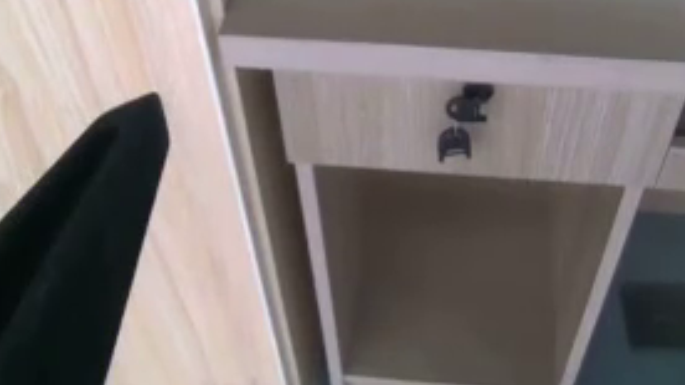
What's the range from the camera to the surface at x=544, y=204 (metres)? 1.034 m or so.
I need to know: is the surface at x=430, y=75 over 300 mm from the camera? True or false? true
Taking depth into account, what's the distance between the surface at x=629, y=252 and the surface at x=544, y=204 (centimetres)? roughly 16.9 cm
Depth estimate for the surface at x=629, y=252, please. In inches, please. I'd estimate 43.6 in.
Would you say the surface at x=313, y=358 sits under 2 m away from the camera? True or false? true
